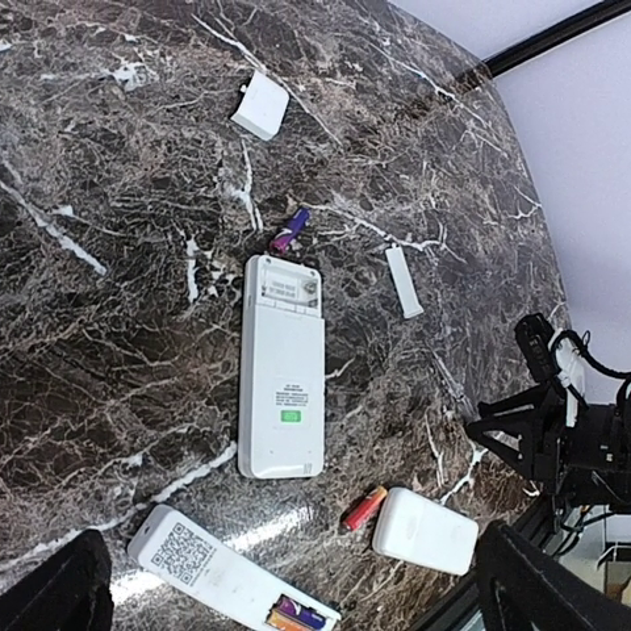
If you faced the camera, which of your ears, left or right, would be nearer to the white remote at (x=168, y=546)?
[A] left
[B] right
Answer: B
Looking from the camera, should the label 'the white remote at (x=168, y=546) is on the left of the red-orange battery at (x=370, y=505)' be rejected?
[A] yes
[B] no
Answer: B
If y grows downward from the top of the photo, does the green label at (x=288, y=414) have a bigger y than the white remote at (x=168, y=546)?
[A] yes
[B] no
Answer: B
Suppose a cable pulls the white remote at (x=168, y=546) and the purple battery at (x=279, y=243) toward the lens at the same speed. Does the white remote at (x=168, y=546) arrive first?
[A] no
[B] yes
Answer: B
